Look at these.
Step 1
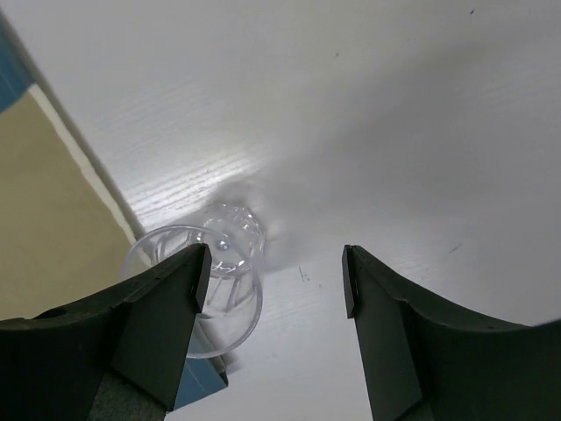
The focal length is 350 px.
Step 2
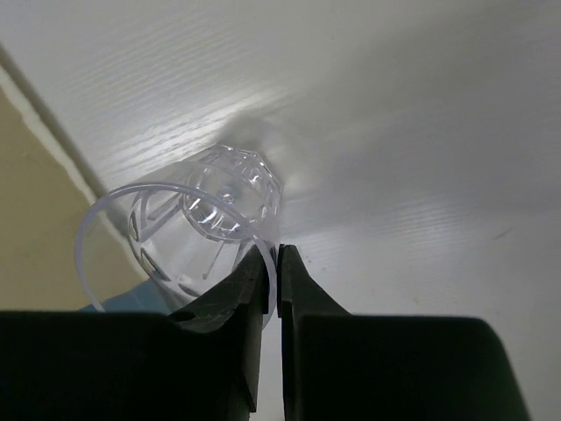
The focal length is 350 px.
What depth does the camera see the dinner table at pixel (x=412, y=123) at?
About 18.7 cm
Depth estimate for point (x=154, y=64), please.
About 19.0 cm
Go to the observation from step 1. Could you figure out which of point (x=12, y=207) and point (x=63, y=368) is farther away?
Point (x=12, y=207)
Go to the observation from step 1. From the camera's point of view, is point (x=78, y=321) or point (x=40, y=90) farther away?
Point (x=40, y=90)
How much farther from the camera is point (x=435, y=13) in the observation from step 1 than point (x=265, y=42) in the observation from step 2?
4.9 cm
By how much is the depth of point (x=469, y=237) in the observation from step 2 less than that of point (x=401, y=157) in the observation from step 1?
4.3 cm
